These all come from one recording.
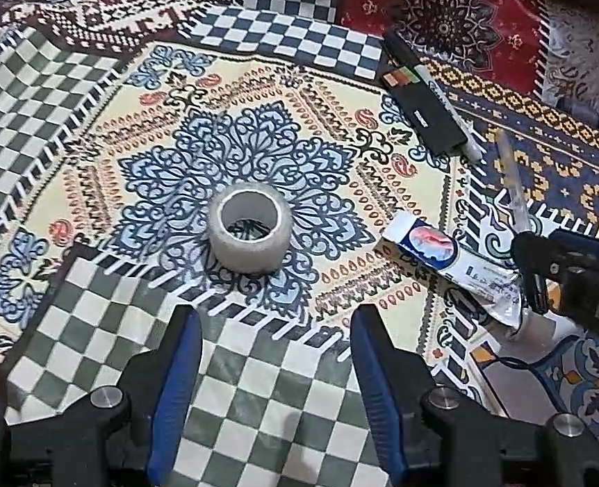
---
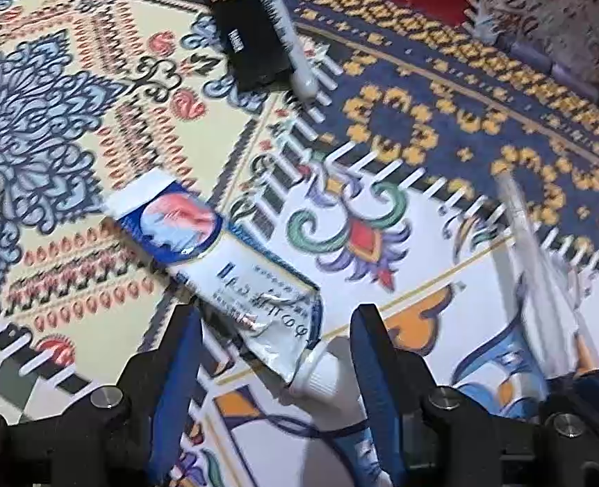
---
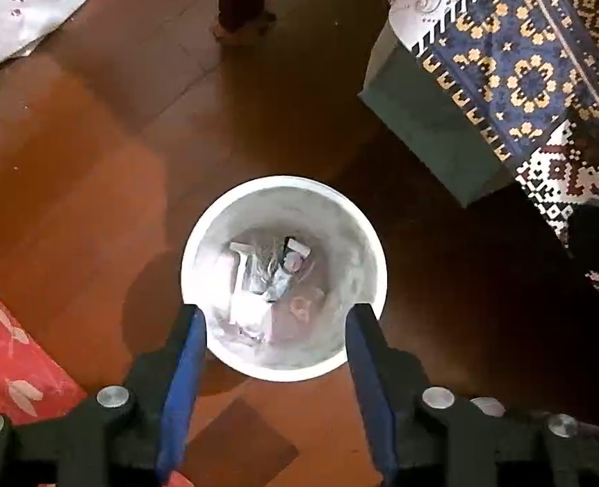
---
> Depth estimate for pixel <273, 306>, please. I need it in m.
0.543 metres
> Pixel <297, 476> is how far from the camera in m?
0.541 metres
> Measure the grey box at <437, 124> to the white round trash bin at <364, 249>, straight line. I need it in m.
0.254 metres
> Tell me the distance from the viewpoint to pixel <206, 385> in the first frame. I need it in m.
0.170 metres
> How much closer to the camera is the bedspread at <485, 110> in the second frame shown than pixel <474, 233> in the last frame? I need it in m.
0.440 metres
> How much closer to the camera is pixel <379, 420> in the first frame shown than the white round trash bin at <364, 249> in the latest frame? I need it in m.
0.321 metres
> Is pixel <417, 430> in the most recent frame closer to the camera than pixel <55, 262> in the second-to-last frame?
yes
